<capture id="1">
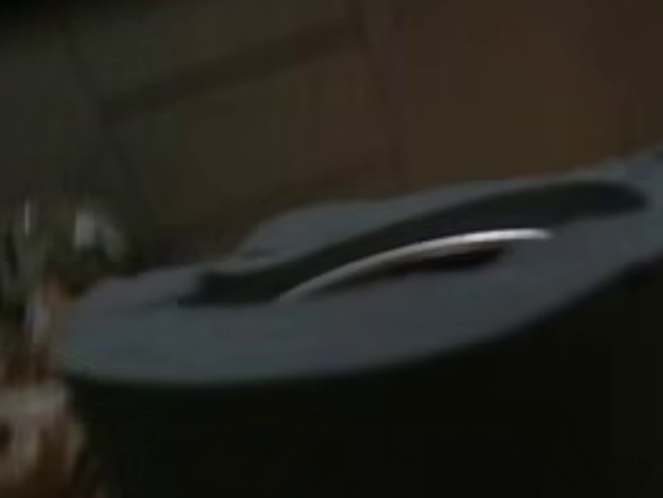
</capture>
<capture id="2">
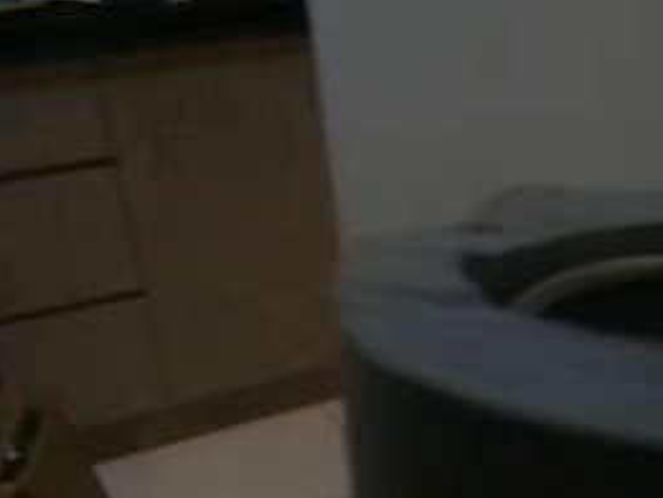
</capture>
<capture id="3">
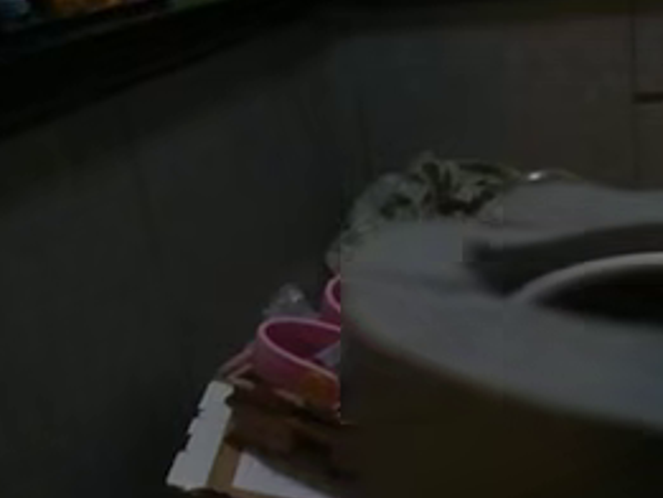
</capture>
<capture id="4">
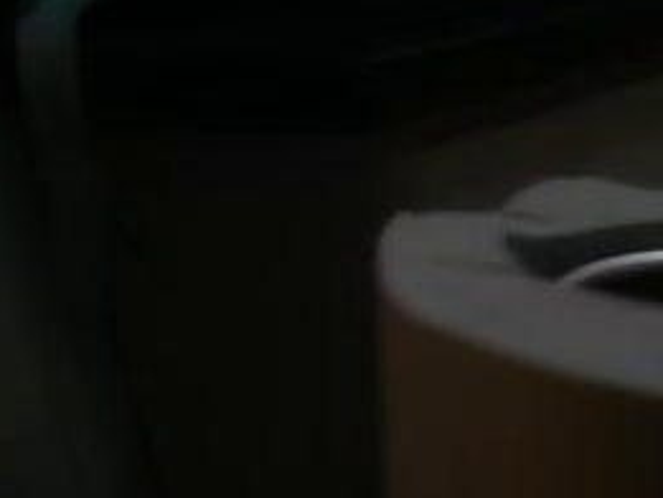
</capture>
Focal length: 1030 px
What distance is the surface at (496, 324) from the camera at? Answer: Close to 6.2 centimetres.
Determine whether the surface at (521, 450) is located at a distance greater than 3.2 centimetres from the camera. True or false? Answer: true
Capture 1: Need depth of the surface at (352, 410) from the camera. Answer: Looks like 6.2 centimetres.
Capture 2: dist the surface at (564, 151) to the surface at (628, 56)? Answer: approx 8.6 centimetres
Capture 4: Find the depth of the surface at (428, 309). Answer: The depth is 6.5 centimetres.
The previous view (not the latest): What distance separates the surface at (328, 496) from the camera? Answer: That's 97.4 centimetres.
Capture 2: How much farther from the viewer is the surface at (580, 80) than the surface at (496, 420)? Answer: 52.1 centimetres, approximately.
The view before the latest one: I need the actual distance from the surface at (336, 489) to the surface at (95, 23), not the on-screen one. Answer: Straight line: 53.4 centimetres.
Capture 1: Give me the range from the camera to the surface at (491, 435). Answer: 6.0 centimetres or so.
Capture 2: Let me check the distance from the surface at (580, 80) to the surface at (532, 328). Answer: Best guess: 53.7 centimetres.
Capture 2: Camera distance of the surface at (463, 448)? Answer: Its depth is about 5.9 centimetres.
